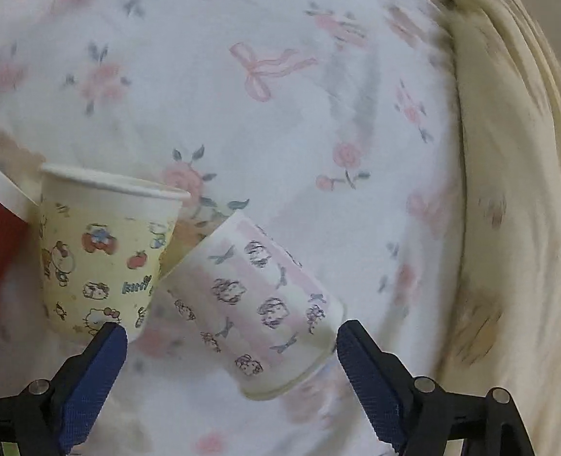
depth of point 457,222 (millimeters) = 236
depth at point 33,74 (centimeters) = 11.7
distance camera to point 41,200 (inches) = 3.4
